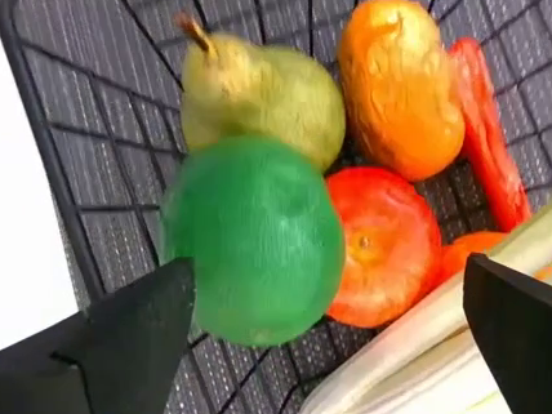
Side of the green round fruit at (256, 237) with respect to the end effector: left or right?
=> Left, judging by the image.
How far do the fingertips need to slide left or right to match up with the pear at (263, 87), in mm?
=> Maybe 24 mm to the left.
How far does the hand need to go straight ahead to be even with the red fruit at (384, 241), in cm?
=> Roughly 6.3 cm ahead of the tips.
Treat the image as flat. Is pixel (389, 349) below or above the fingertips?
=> In the image, pixel (389, 349) is below the fingertips.
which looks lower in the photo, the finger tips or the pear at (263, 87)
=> In the photo, the finger tips appear lower than the pear at (263, 87).
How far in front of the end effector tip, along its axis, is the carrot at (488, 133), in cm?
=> About 12.0 cm.
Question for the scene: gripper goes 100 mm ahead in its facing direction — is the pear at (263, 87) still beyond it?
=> no
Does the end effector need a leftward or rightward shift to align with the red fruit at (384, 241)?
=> That's right.
